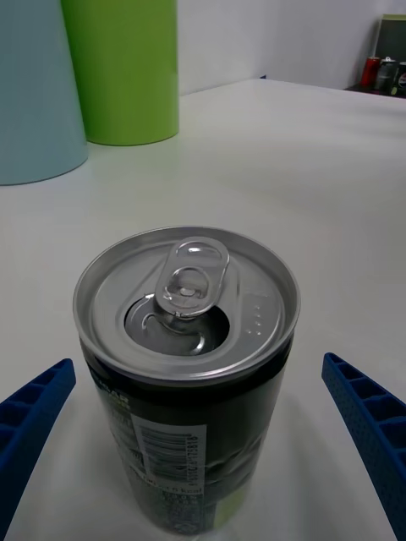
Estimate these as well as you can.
Operator: So how far away from us is the spot at pixel (x=291, y=199) in this picture?
[A] 336 millimetres [B] 1291 millimetres [C] 659 millimetres [D] 2530 millimetres
Robot: [A]
Operator: Need to know if the spot at pixel (x=258, y=428) is further from the camera than the spot at pixel (x=333, y=59).
[A] Yes [B] No
Robot: [B]
Operator: Tell me the distance between the camera and the spot at pixel (x=211, y=379).
[A] 32 millimetres [B] 63 millimetres [C] 16 millimetres
Robot: [B]
Operator: Say the depth of the spot at pixel (x=174, y=518).
[A] 113 millimetres [B] 354 millimetres [C] 200 millimetres
Robot: [A]
